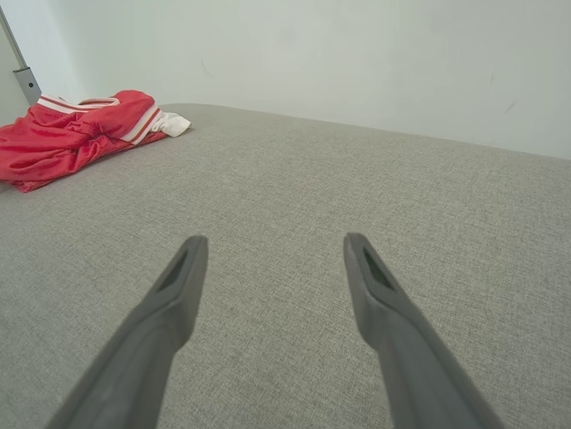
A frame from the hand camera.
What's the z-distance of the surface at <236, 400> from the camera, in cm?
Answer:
16.4 cm
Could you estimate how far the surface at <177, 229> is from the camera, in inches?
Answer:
10.7 in
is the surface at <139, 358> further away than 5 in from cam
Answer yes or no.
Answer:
no
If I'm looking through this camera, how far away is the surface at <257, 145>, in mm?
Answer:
383 mm
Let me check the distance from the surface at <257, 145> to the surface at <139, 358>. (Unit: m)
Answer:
0.333 m
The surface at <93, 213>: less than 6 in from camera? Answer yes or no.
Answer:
no
